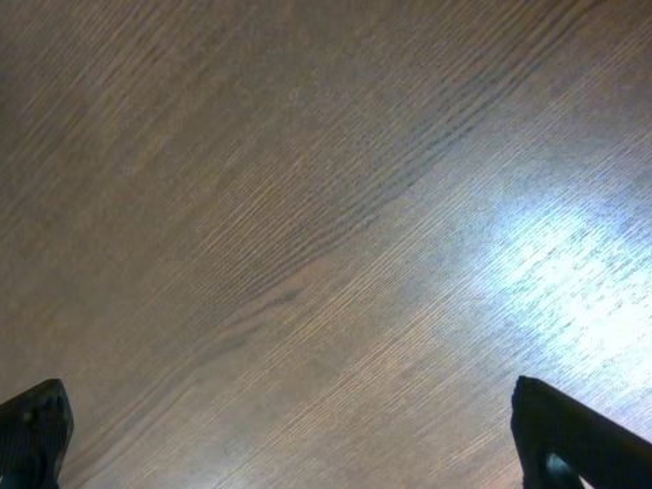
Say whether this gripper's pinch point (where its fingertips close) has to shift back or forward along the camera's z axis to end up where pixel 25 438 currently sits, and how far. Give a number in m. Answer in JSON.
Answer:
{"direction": "back", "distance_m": 0.019}

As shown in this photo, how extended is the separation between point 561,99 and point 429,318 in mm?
164

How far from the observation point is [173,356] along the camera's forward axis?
0.313 meters

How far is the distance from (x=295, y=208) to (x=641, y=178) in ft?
0.744

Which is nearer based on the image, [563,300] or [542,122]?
[542,122]

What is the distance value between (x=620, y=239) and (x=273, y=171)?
0.238 meters

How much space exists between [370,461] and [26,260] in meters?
0.295

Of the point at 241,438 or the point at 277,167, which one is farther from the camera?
the point at 241,438

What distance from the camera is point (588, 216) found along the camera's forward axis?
311 millimetres

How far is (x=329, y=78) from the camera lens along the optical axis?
0.276m

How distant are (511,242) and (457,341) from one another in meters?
0.079

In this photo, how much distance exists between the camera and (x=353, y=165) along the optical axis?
290 millimetres

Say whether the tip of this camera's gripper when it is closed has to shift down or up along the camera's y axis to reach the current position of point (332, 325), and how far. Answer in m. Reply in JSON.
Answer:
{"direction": "down", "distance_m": 0.023}

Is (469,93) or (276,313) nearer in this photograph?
(469,93)

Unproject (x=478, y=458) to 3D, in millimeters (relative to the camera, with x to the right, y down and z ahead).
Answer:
(116, 165, 351)

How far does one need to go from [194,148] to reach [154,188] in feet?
0.126

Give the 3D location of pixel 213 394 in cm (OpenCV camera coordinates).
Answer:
(-8.4, 11.2, 32.3)

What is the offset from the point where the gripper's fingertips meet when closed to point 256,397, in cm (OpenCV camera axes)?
(-4.3, 8.0, 23.1)

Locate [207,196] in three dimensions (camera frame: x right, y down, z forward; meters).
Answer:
(-0.080, -0.032, 0.287)

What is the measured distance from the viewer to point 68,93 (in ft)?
0.868

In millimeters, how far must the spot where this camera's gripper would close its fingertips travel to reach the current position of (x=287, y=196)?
209

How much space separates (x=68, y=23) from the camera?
10.04 inches

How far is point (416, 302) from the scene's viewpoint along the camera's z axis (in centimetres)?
31.6

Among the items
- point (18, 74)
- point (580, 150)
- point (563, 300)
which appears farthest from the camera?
point (563, 300)

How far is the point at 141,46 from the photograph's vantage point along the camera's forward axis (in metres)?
0.262

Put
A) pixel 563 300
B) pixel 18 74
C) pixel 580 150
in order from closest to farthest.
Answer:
pixel 18 74 < pixel 580 150 < pixel 563 300

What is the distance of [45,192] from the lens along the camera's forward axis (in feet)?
0.911
